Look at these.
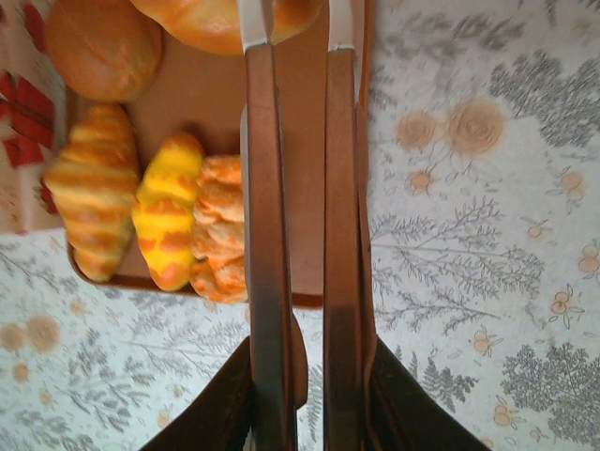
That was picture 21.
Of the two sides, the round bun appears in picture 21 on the left.
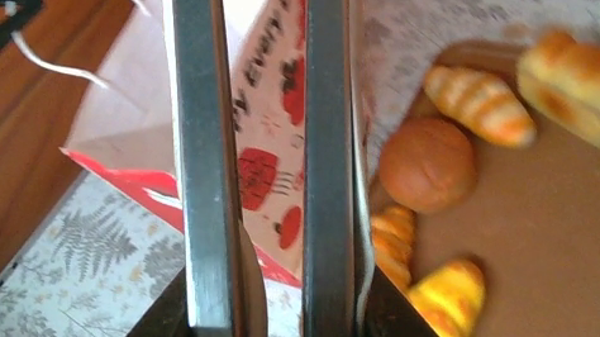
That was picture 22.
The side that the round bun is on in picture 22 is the right.
